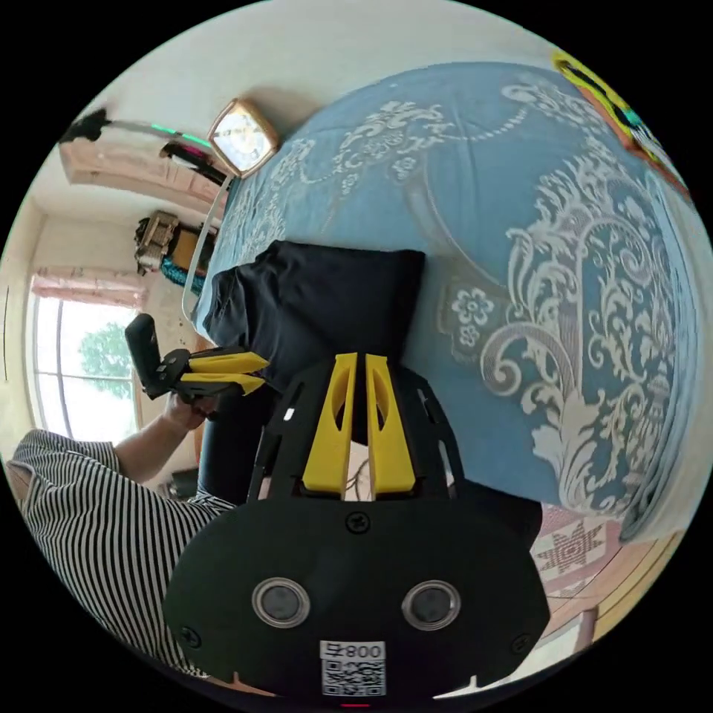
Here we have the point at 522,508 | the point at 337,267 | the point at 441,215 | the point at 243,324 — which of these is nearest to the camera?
the point at 522,508

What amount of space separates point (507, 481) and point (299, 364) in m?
0.309

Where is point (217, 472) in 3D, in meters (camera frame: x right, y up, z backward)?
(-0.295, -0.225, -0.337)

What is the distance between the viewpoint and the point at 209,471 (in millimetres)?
335

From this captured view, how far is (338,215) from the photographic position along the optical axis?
0.319 m

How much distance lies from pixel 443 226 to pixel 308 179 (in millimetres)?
429

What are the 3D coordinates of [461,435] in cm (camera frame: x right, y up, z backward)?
(9.8, -7.0, -18.2)

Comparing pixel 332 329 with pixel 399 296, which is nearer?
pixel 399 296

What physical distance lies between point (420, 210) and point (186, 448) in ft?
13.981

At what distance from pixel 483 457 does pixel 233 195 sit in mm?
1461

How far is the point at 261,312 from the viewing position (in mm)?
424

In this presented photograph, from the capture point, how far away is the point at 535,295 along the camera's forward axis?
0.491 feet

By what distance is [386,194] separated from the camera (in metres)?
0.261

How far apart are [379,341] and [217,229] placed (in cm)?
262.2

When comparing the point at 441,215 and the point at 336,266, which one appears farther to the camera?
the point at 336,266

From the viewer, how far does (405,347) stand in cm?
22.9

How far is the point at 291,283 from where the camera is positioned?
1.185 feet

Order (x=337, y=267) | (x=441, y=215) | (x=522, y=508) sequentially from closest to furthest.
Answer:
(x=522, y=508), (x=441, y=215), (x=337, y=267)

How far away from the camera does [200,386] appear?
200 millimetres

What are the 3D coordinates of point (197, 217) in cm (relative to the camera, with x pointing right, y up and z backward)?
(-171.0, 152.4, -146.1)

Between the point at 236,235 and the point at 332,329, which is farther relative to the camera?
the point at 236,235

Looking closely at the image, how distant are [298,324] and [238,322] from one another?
257 mm

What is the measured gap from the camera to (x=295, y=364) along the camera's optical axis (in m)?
0.325
